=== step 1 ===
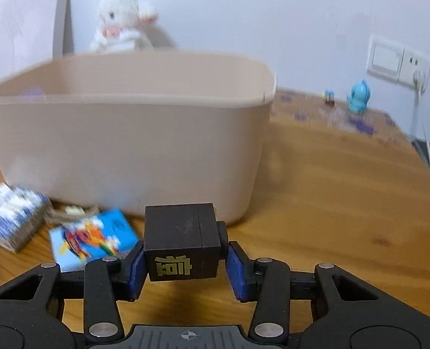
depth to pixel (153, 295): 0.185 meters
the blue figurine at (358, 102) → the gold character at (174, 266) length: 0.575 meters
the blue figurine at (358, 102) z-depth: 0.544 meters
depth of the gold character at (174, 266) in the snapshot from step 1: 0.122 meters
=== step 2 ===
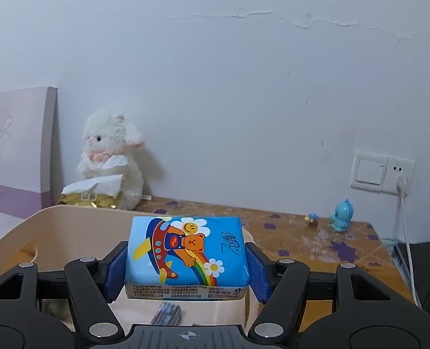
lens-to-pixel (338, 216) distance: 0.583 meters
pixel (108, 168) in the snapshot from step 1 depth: 0.204 meters
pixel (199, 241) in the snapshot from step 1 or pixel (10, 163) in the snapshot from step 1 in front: pixel (199, 241) in the snapshot from step 1
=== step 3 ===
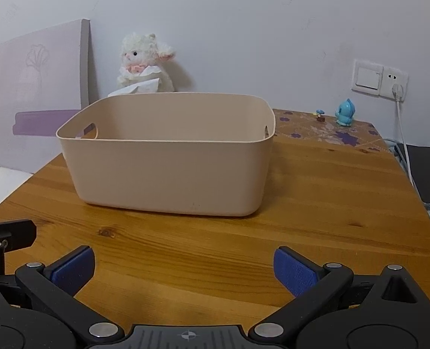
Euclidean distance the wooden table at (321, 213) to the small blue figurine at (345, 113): 0.401 meters
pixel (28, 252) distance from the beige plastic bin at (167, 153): 0.232 meters
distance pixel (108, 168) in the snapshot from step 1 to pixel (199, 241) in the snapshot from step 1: 0.116 meters
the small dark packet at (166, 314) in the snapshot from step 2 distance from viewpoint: 0.305 meters
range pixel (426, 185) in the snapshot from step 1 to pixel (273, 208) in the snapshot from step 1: 0.268 meters
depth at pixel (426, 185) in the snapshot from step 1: 0.333 meters
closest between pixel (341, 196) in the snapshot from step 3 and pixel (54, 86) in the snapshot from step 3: pixel (341, 196) in the snapshot from step 3
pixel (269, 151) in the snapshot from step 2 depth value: 0.629 meters
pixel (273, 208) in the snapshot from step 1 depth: 0.274 meters
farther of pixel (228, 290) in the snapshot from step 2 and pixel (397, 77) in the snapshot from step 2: pixel (397, 77) in the snapshot from step 2
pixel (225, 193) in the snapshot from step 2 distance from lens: 0.676 meters
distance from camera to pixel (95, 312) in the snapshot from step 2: 0.060 meters
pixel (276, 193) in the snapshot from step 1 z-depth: 0.295 meters
